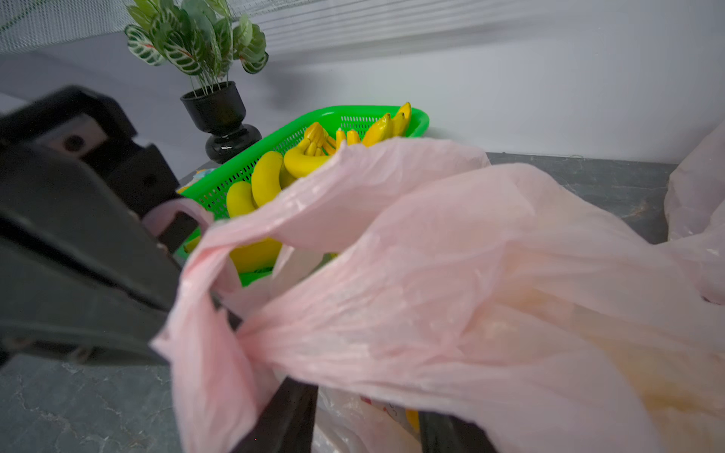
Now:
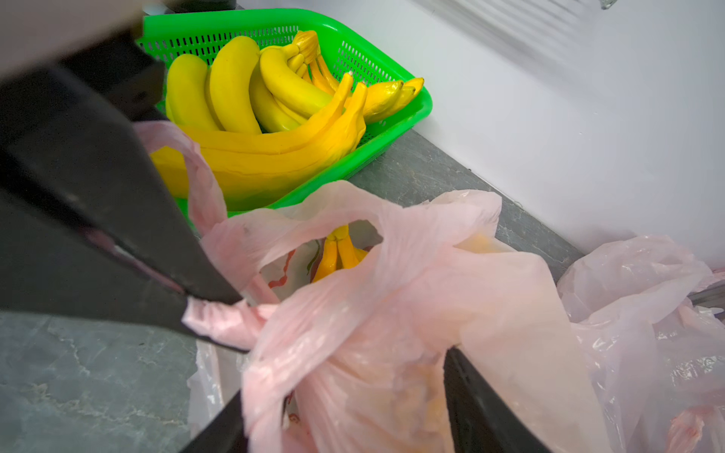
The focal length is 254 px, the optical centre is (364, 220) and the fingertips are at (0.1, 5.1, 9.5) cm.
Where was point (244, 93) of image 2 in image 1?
[276, 187]
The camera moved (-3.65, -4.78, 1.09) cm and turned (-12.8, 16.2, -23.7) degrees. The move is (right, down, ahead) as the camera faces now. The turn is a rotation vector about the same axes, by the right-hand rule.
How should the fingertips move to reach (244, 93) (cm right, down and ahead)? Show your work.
Same point in image 1: (276, 187)
Lens distortion: small, but non-square pixels can throw off triangulation
Depth ≈ 25.9 cm
Right of the camera ≈ -12.3 cm
Down from the camera ≈ -12.0 cm
Offset = (right, down, depth) - fingertips = (-12.3, -12.0, 25.9) - (0.1, 5.1, 9.5) = (-12.4, -17.1, 16.4) cm
Between the fingers? no
